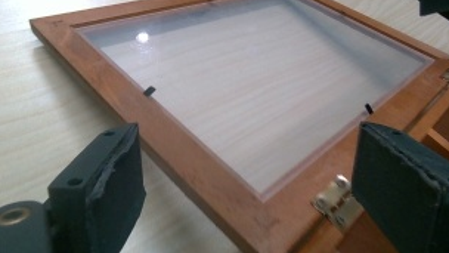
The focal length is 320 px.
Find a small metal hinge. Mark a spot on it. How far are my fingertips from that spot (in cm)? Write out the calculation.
Where the fingertips would meet: at (244, 144), depth ≈ 11.4 cm
Small metal hinge: at (336, 203), depth ≈ 11.7 cm
Ahead = object depth - fingertip depth = 11.7 - 11.4 = 0.3 cm
Right of the fingertips ≈ 3.4 cm
Down from the fingertips ≈ 2.2 cm
Distance = sqrt(ahead^2 + right^2 + down^2) = sqrt(0.3^2 + 3.4^2 + 2.2^2) = 4.1 cm
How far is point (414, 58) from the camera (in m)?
0.256
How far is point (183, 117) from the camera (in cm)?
17.9
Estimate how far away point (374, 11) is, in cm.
41.1
